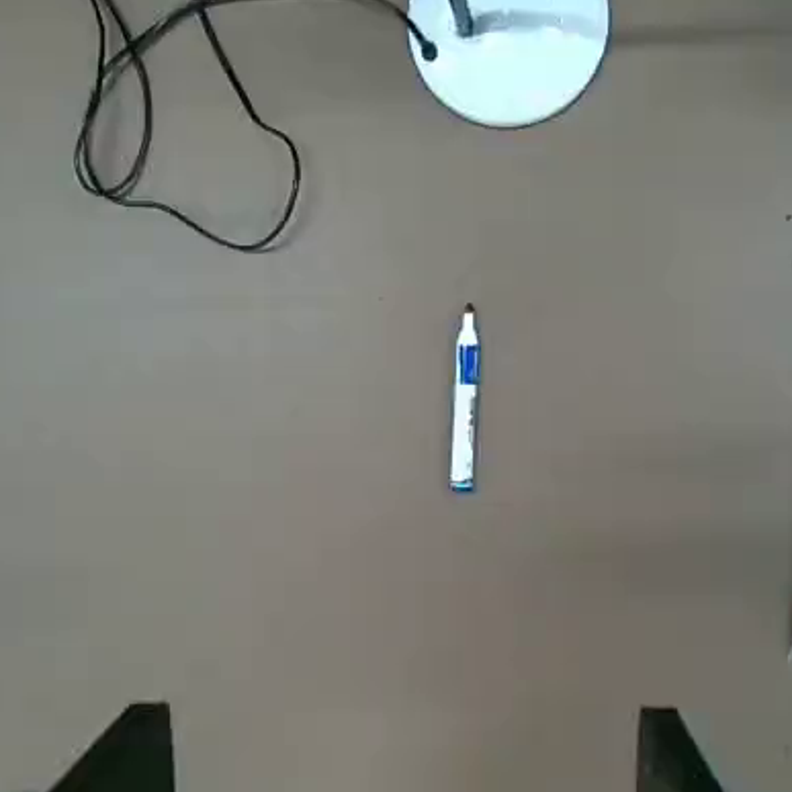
| L/R of the marker w.r.t. gripper | right |
| approach-axis distance from the gripper tips to the marker | 436 mm |
| in-hand camera vertical offset from the gripper's centerline to the marker | up 83 mm |
